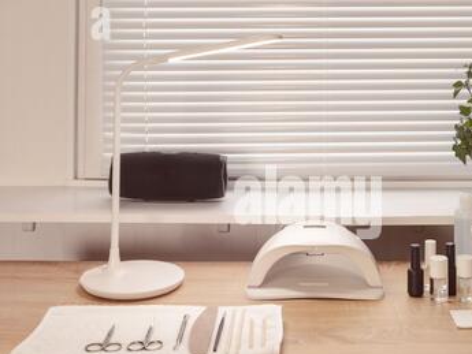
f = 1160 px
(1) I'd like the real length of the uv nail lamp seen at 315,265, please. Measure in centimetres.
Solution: I'd say 20.6 cm.
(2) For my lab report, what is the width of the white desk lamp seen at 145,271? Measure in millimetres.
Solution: Maybe 168 mm.
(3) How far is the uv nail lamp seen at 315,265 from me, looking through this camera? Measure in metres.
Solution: Roughly 2.004 m.
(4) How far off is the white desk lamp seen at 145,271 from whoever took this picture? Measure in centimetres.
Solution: Approximately 197.3 cm.
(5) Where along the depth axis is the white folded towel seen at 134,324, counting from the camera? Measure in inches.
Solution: 68.5 in.
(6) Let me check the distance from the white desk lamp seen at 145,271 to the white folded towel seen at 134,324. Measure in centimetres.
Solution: approx 24.5 cm
